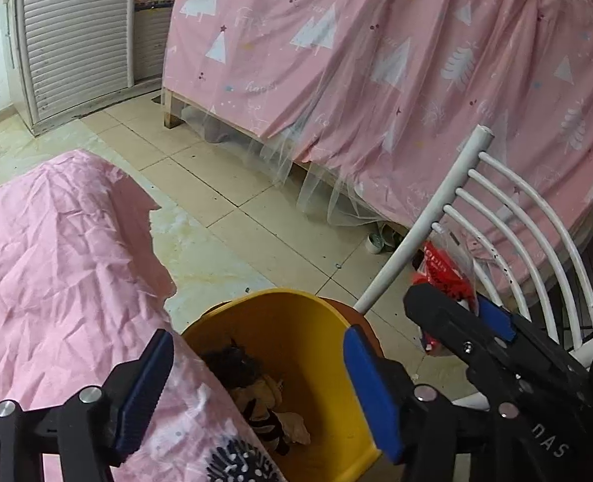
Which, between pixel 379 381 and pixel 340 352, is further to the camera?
pixel 340 352

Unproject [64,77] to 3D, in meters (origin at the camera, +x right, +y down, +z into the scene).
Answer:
(-1.339, -1.020, 1.279)

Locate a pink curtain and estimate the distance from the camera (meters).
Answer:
(406, 62), 0.961 meters

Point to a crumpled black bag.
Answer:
(226, 358)

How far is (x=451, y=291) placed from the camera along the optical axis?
14.5cm

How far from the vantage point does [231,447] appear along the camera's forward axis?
139 millimetres

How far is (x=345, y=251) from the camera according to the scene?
1.34 m

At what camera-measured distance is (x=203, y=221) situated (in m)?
1.24

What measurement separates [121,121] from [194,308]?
1.35 meters

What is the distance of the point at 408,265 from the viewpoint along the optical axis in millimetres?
1409

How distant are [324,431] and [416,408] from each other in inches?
15.75

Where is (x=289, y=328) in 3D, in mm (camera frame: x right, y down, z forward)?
(-7, 111, 384)

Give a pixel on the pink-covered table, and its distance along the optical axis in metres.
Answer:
(1, 275), 0.144 metres

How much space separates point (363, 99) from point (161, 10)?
161.2cm

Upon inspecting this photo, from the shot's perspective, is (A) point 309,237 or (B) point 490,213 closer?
(B) point 490,213

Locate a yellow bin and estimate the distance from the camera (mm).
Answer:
(334, 341), 357 mm

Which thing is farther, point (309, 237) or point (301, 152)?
point (309, 237)

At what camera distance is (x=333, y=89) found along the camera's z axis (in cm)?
107.4

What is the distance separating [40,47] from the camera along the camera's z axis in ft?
3.28

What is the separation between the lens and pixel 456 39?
806 mm

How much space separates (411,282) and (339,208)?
1.568ft
